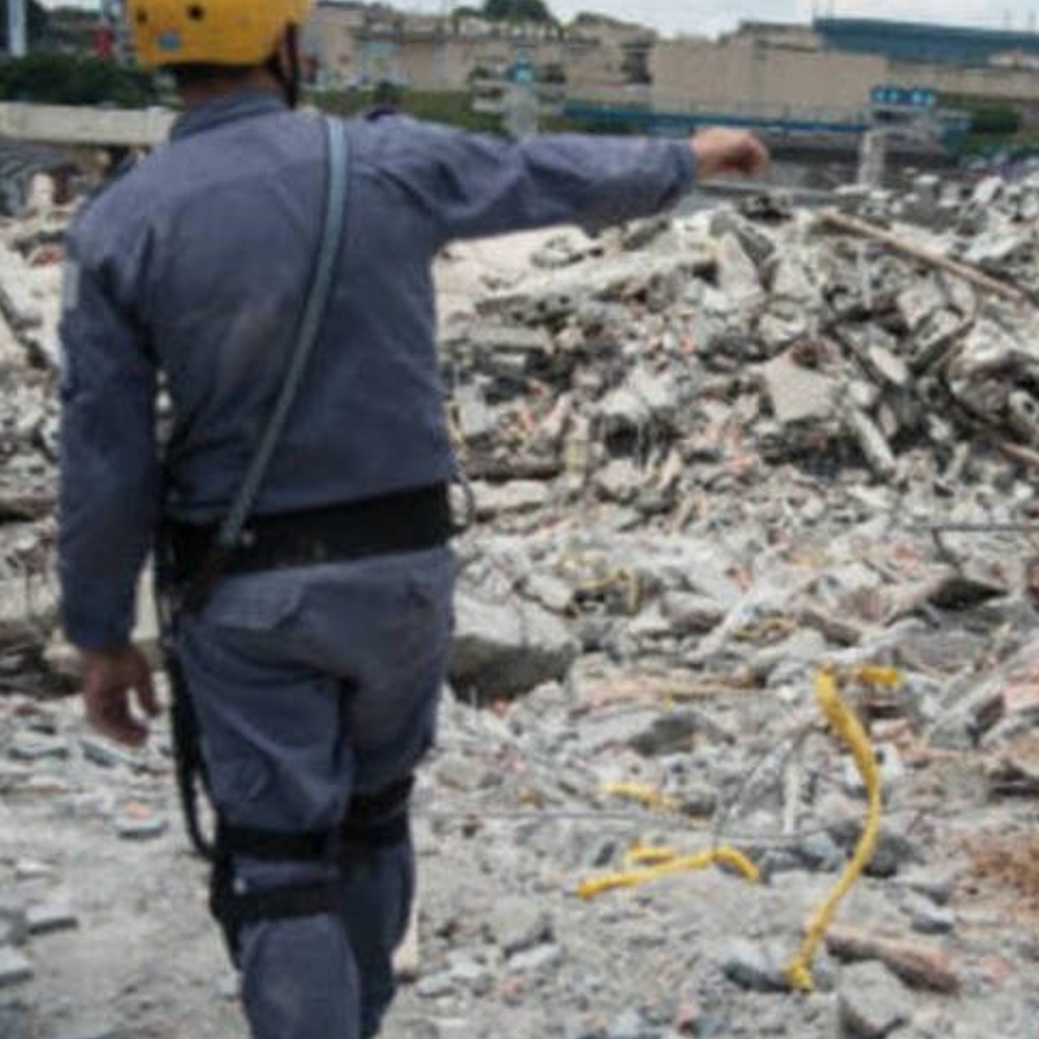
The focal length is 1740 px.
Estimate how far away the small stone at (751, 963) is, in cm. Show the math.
Endpoints: (720, 969), (790, 983)
Actual size ≈ 15.5 cm
Size in pixels = √((790 - 720)² + (983 - 969)²) = 71 px
Distance from the camera = focal length × actual size / size in pixels = 1740 × 15.5 / 71 = 379.9 cm
